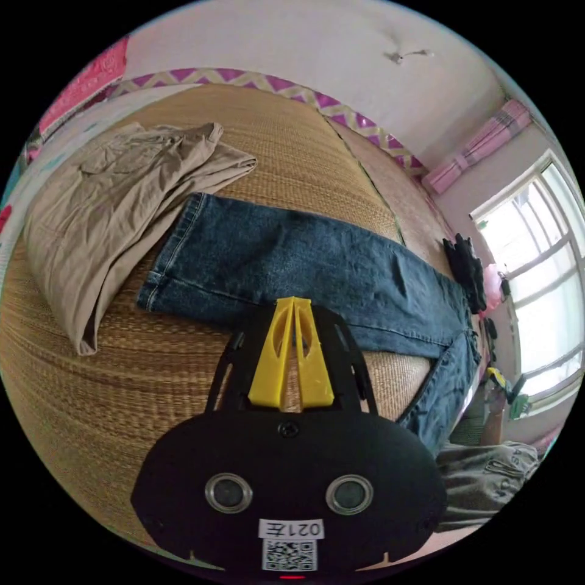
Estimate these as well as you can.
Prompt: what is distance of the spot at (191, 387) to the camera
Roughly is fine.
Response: 170 millimeters

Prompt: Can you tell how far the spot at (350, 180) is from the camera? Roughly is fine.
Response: 533 millimeters

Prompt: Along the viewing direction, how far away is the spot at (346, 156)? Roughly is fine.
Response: 663 millimeters

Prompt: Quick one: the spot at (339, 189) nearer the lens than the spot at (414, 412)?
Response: no

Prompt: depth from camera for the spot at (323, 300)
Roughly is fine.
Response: 283 millimeters

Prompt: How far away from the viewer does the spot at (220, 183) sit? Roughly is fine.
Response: 279 millimeters

